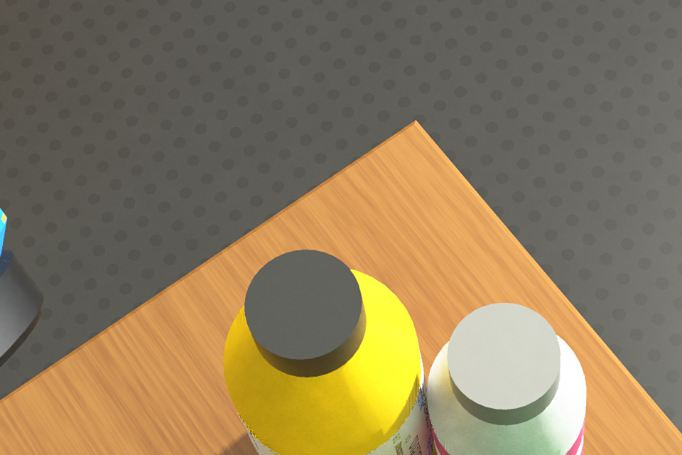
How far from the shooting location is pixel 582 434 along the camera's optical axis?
490mm

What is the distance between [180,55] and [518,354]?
1033 millimetres

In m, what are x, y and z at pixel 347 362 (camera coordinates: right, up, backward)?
(0.002, -0.035, -0.442)

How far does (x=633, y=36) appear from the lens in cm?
141.4

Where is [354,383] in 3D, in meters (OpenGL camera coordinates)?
(0.003, -0.040, -0.446)

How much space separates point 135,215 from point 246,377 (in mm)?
950

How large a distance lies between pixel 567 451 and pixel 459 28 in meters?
0.984

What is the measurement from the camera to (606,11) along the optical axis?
4.682ft

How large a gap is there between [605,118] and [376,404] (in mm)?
964

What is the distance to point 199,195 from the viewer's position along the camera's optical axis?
1395 millimetres

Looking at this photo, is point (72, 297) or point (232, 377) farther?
point (72, 297)

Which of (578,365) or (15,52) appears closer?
(578,365)

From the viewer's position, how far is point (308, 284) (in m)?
0.436

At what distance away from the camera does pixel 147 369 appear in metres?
0.563

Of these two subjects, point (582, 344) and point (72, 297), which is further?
point (72, 297)

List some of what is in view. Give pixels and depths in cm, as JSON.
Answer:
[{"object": "bottle", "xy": [506, 387], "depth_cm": 44.9}]

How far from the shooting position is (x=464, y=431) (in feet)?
1.532

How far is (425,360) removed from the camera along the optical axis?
0.554 m
